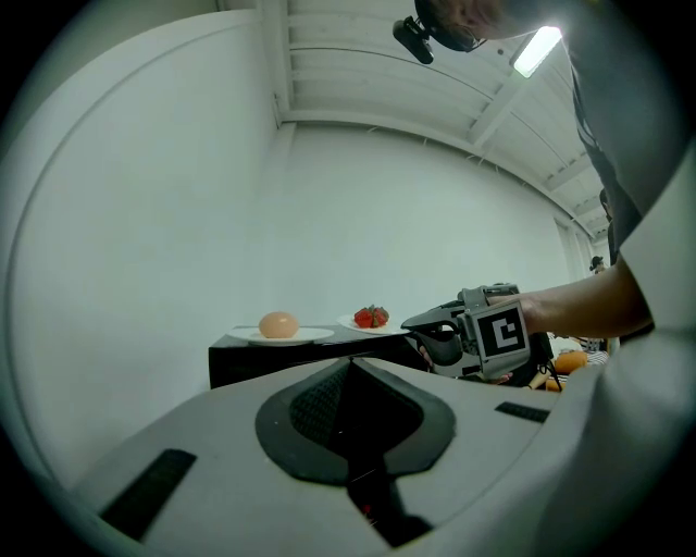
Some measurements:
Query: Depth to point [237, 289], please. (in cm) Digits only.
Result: 77.5
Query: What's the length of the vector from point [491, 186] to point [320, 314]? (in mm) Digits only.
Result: 2219
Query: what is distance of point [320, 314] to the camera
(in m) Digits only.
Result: 0.955
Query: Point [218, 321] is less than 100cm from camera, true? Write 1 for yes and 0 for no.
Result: 1
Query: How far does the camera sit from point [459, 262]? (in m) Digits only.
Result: 1.153
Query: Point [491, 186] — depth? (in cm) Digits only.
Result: 138.1
